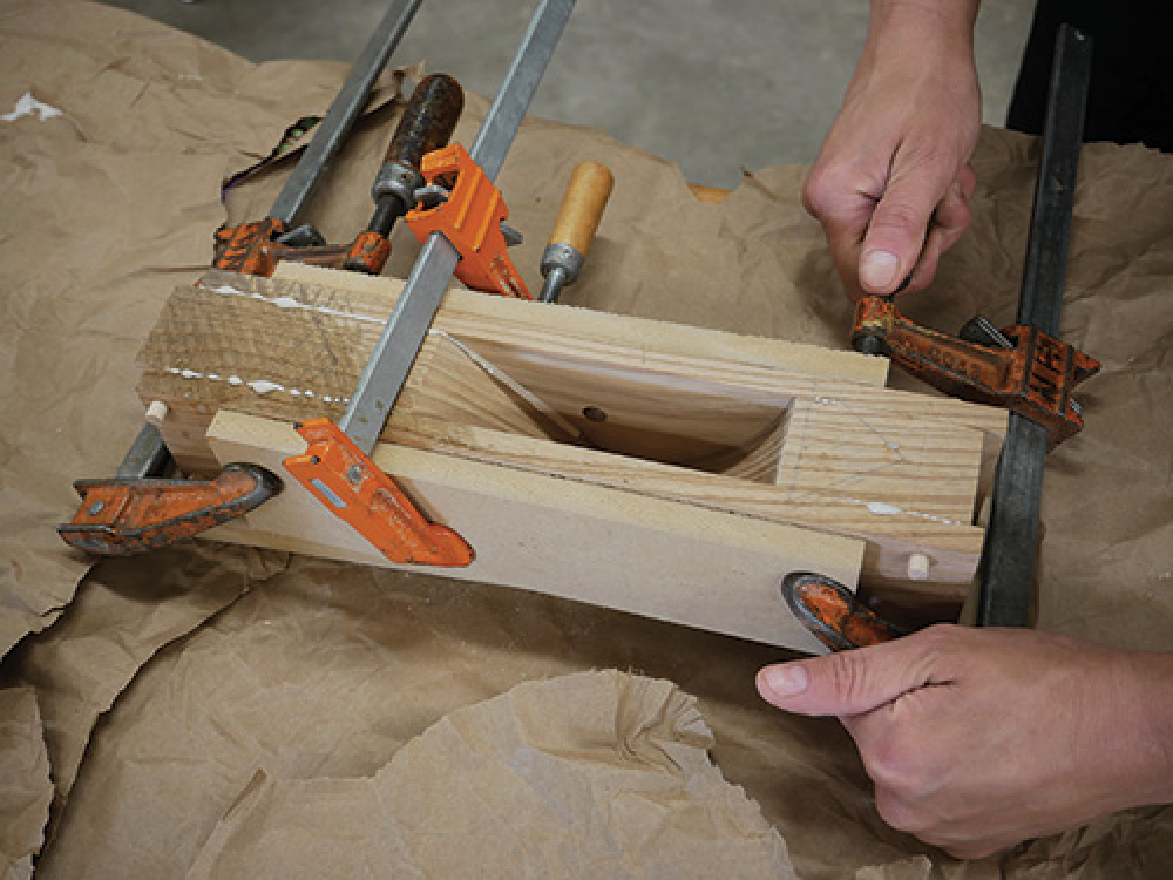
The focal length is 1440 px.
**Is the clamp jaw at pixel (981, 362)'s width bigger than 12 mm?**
yes

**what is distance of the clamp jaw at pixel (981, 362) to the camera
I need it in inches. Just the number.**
20.5

